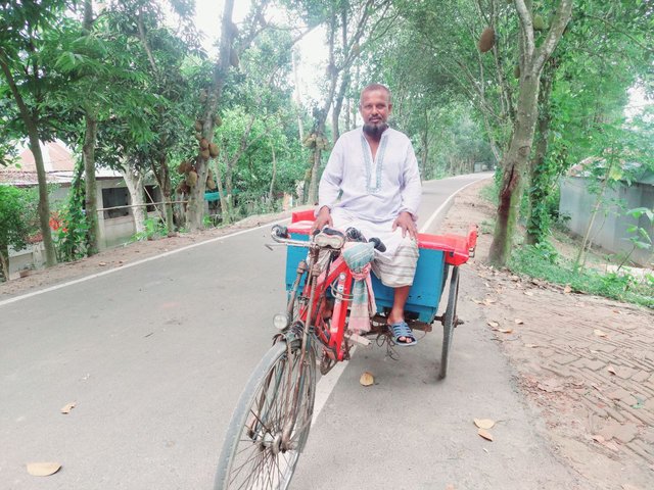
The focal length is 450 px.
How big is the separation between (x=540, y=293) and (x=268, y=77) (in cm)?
1493

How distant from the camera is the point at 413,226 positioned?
122 inches

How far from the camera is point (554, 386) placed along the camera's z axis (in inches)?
143

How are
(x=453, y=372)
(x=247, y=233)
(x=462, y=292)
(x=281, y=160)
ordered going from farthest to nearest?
1. (x=281, y=160)
2. (x=247, y=233)
3. (x=462, y=292)
4. (x=453, y=372)

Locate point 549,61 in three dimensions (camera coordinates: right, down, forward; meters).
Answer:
(4.41, -3.64, 8.95)

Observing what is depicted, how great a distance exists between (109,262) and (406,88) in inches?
854

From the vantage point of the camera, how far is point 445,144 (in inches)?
2096

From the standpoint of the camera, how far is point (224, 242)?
29.9 feet

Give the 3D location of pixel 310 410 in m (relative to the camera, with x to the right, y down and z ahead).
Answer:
(-0.09, 0.91, 2.47)

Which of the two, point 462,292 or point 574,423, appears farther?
point 462,292

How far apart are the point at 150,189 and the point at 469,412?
81.0 ft

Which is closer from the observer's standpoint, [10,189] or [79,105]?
[79,105]

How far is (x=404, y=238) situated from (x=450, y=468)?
1.40 metres

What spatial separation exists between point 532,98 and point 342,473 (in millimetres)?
6548

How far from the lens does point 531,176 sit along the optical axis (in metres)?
10.1

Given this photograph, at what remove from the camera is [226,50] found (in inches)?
387

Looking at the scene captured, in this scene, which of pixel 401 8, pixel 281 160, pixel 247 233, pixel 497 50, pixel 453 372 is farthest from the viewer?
pixel 281 160

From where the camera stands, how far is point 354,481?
2434 mm

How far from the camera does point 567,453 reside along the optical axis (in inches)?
108

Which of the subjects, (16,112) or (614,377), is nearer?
(614,377)

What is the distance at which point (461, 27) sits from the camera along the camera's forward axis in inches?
609

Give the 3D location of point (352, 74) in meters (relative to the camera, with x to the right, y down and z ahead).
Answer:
(1.13, -7.75, 20.42)

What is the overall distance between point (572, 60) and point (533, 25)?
11.5 feet
